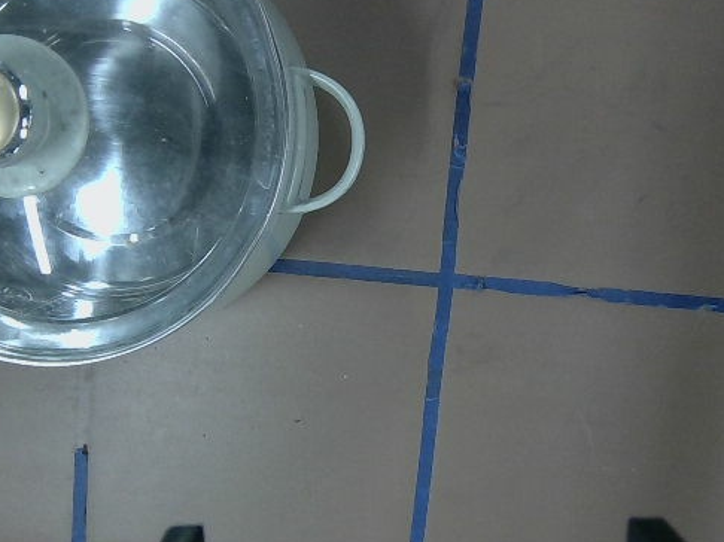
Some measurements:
[request] More than 800 millimetres between the camera and the lidded pot at pixel (164, 183)?
[reply] no
[request] depth check: the spot at pixel (169, 134) beyond the spot at pixel (248, 313)?
[reply] no
[request] The spot at pixel (617, 441) — depth?
[reply] 479 millimetres
[request] The spot at pixel (307, 451) is how far from the camera?
[reply] 486 millimetres
